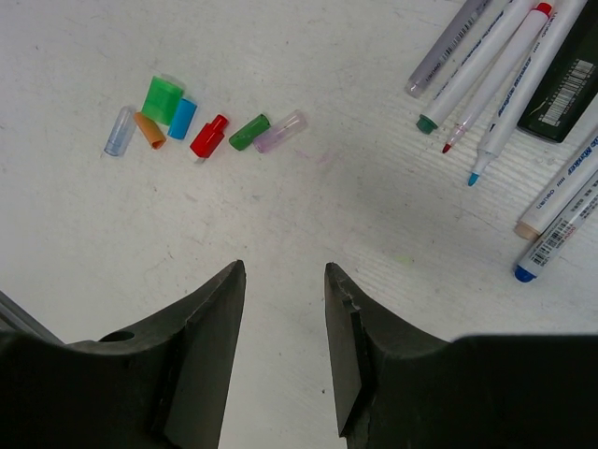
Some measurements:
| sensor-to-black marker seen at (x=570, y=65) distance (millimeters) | 184 |
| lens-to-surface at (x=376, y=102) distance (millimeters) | 234 |
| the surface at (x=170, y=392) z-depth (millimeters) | 65 |
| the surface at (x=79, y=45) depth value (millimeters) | 322 |
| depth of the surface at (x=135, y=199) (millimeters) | 319 |
